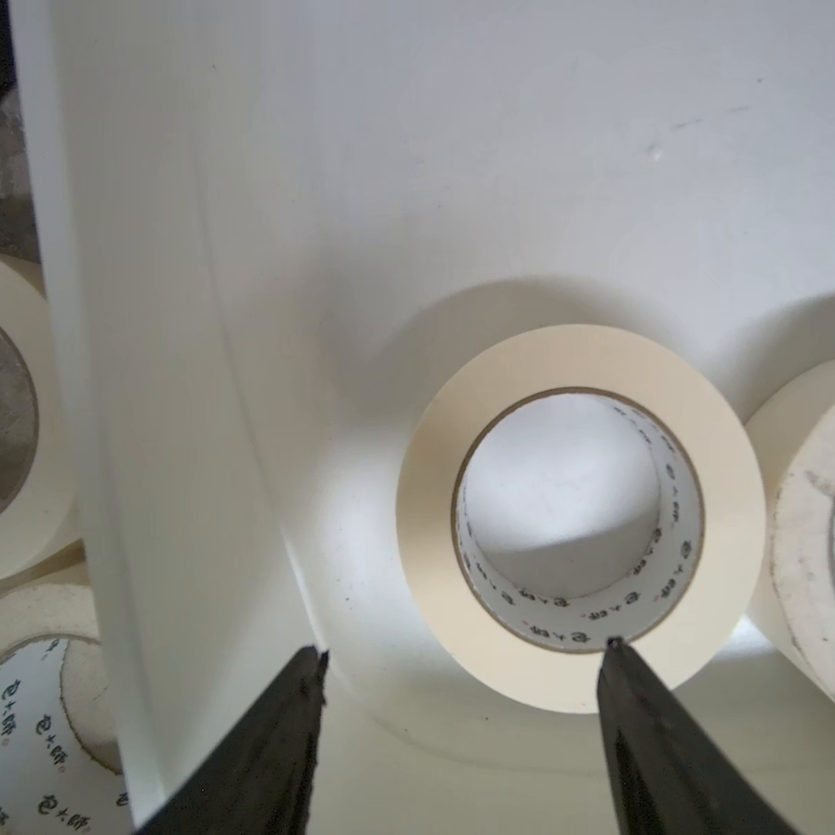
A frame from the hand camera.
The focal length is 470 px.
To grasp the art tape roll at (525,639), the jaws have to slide right.
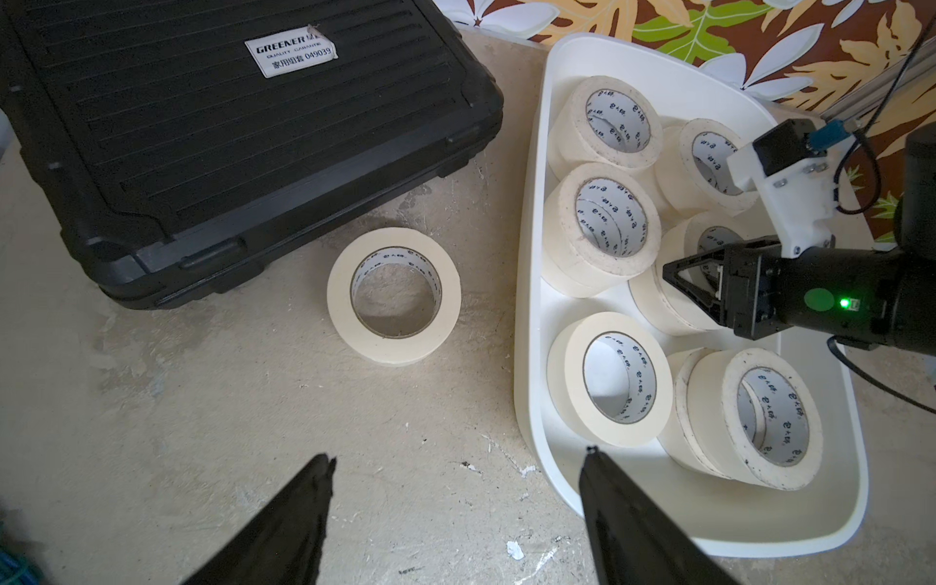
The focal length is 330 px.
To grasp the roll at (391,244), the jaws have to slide left.
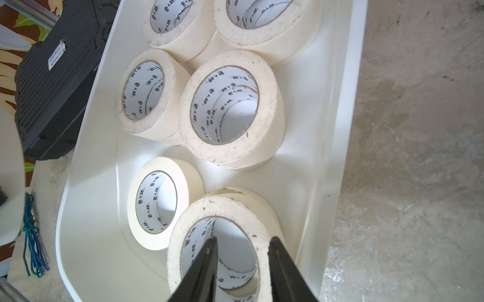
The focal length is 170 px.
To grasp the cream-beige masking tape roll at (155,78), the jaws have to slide left.
